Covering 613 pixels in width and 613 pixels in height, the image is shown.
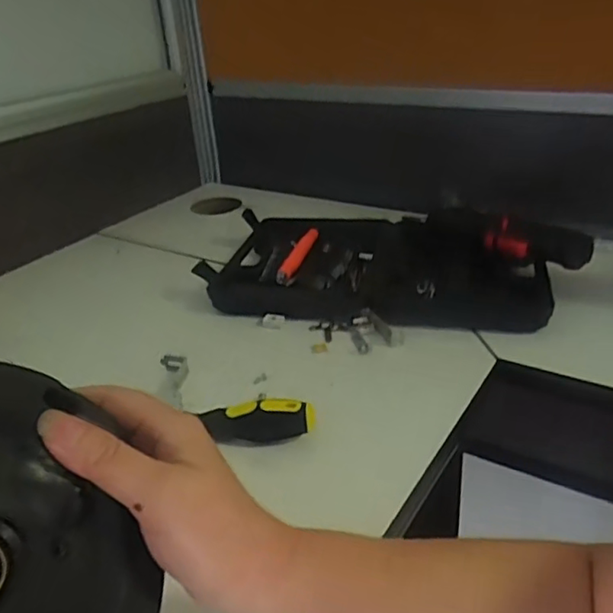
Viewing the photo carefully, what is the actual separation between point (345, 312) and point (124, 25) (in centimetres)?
66.6

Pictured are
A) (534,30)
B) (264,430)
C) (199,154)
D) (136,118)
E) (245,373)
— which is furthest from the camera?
(199,154)

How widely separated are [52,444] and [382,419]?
0.290m

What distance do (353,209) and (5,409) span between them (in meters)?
0.697

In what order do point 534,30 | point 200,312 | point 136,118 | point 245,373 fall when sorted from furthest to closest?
point 136,118, point 200,312, point 245,373, point 534,30

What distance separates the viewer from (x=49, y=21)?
101.9 cm

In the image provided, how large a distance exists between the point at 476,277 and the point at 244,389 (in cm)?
26.0

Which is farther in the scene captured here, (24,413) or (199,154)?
(199,154)

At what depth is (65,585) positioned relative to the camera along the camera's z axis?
23.5 cm

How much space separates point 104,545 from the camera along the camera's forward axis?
248 millimetres

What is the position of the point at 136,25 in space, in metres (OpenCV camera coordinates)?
(-0.263, -0.435, 0.936)

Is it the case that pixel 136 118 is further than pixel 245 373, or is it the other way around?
pixel 136 118

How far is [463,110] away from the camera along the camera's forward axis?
0.705 meters

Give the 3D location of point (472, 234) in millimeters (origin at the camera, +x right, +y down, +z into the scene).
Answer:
(172, -75, 628)

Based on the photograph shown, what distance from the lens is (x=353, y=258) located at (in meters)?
0.677

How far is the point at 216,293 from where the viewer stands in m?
0.621

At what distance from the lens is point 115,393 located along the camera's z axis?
10.93 inches

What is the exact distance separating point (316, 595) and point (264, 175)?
2.492ft

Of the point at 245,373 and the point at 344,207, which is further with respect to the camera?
the point at 344,207

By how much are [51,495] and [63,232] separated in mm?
722

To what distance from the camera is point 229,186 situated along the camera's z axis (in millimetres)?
988

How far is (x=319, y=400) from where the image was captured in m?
0.494

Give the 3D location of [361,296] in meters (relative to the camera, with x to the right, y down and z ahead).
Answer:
(0.054, -0.010, 0.603)
